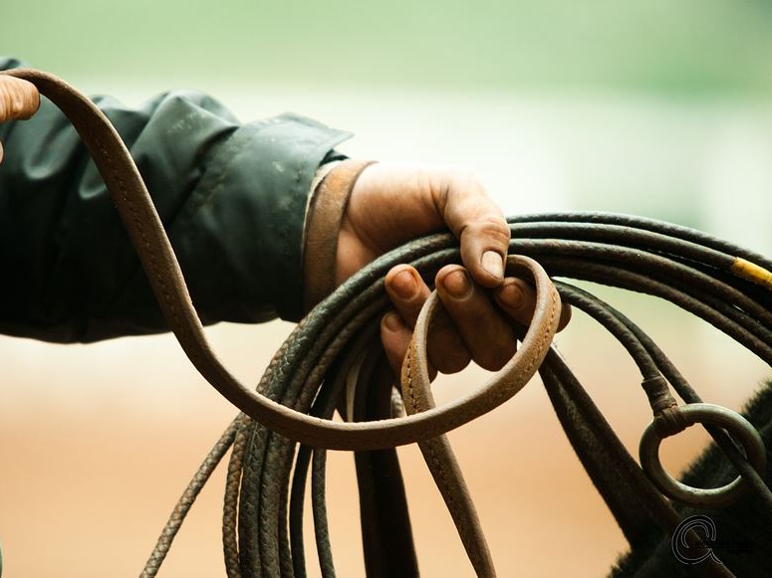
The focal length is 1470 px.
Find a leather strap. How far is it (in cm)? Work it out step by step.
Location: (200, 347)
Edge pixels: (5, 73), (479, 415)
Apparent size = √((479 - 5)² + (415 - 73)²) = 584 px
Actual size ≈ 29.6 cm
Depth = focal length · actual size / apparent size = 1470 · 29.6 / 584 = 74.5 cm
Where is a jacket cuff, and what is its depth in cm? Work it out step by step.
Location: (252, 220)
Edge pixels: (222, 317), (286, 114)
Apparent size = √((286 - 222)² + (317 - 114)²) = 213 px
Actual size ≈ 13.2 cm
Depth = focal length · actual size / apparent size = 1470 · 13.2 / 213 = 91.1 cm
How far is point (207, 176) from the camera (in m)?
0.915
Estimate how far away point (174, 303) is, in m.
0.746
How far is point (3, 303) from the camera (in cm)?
93.9
